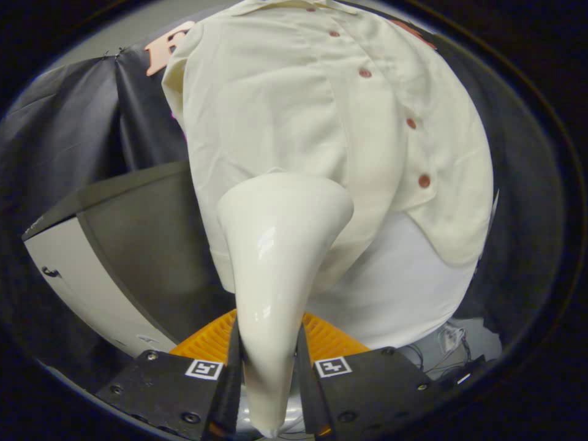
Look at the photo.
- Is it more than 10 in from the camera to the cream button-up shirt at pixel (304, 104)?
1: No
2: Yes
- 1
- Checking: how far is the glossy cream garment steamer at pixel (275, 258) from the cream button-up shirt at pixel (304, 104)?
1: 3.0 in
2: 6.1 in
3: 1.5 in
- 2
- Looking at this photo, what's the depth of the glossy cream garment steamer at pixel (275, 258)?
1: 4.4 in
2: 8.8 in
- 1
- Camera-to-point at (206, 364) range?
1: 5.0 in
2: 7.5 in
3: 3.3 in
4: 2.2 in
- 4
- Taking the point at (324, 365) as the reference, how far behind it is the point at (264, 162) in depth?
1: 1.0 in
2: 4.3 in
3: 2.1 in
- 2
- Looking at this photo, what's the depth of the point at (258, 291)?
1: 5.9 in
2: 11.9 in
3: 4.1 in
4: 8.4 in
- 3
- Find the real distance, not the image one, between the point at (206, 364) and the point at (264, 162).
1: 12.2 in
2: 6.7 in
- 2
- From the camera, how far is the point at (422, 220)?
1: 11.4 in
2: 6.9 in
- 2
